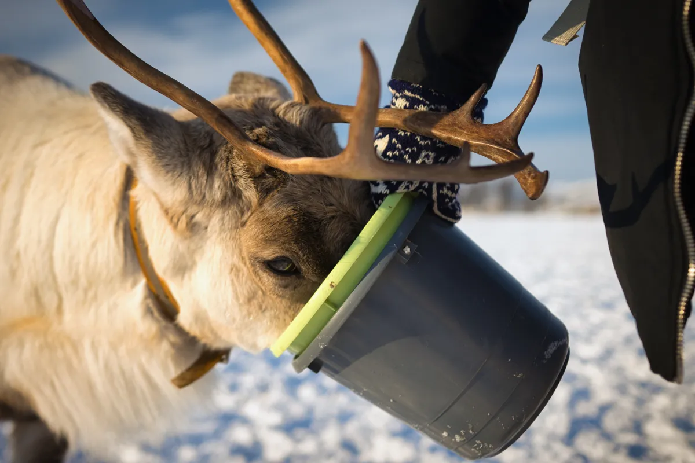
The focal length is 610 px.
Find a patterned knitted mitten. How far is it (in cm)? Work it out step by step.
Location: (420, 149)
Edge pixels: (414, 84), (438, 215)
Apparent size = √((438 − 414)² + (215 − 84)²) = 133 px
Physical size ≈ 15.9 cm
Depth = focal length × physical size ÷ apparent size = 610 × 15.9 ÷ 133 = 72.9 cm
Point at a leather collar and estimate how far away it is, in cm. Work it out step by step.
Location: (167, 297)
Edge pixels: (128, 170), (201, 376)
Apparent size = √((201 − 128)² + (376 − 170)²) = 219 px
Physical size ≈ 31.3 cm
Depth = focal length × physical size ÷ apparent size = 610 × 31.3 ÷ 219 = 87.2 cm
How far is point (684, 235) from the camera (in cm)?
58.1
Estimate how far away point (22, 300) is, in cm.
91.3
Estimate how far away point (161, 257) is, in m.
0.827
